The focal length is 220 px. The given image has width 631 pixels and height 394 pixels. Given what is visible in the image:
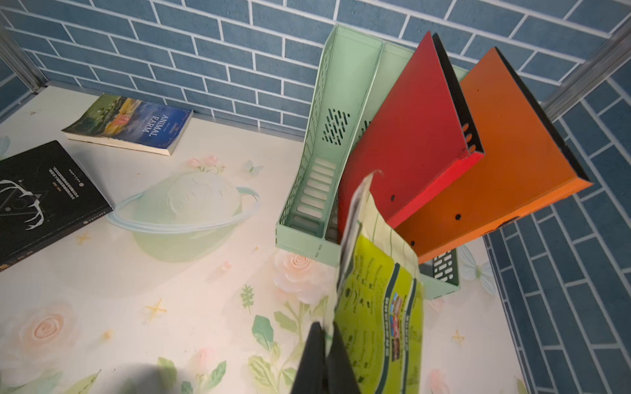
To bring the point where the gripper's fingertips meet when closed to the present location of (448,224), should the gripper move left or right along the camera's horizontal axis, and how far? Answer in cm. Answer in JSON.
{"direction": "right", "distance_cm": 17.7}

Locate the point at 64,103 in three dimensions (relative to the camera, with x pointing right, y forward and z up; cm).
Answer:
(-62.0, 54.1, 23.0)

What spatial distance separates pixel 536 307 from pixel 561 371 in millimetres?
104

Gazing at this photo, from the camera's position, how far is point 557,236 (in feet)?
1.468

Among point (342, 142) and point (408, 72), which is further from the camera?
point (342, 142)

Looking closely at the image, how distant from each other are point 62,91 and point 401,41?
818 millimetres

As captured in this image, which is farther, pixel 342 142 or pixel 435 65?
pixel 342 142

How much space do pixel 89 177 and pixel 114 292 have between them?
0.252 m

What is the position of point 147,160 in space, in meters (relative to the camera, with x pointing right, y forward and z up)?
(-0.392, 0.504, 0.094)

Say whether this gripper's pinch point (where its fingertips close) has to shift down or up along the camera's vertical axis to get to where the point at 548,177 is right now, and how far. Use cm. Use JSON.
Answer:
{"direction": "up", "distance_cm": 7.4}

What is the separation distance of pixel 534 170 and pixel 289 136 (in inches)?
20.82

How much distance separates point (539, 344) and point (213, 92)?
0.919 m

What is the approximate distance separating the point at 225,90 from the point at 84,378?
572 millimetres

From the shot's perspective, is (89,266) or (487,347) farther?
(487,347)

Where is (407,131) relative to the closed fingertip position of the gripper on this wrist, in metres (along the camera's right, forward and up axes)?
(0.115, 0.192, 0.139)

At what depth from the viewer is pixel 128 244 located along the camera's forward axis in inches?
16.09

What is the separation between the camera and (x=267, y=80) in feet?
1.744

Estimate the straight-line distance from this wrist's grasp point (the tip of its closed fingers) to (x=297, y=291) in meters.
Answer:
0.343

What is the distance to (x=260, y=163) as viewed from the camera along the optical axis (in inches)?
22.09

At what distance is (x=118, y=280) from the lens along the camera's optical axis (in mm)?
377

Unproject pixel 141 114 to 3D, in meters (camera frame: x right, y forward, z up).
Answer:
(-0.443, 0.554, 0.211)

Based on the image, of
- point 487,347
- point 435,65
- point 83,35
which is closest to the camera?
point 435,65

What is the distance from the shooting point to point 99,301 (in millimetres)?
357

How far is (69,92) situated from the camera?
56.4 centimetres

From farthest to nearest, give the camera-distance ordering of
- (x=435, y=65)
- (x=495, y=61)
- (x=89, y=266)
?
(x=89, y=266), (x=495, y=61), (x=435, y=65)

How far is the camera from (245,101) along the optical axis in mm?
587

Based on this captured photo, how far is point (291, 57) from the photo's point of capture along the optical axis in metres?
0.481
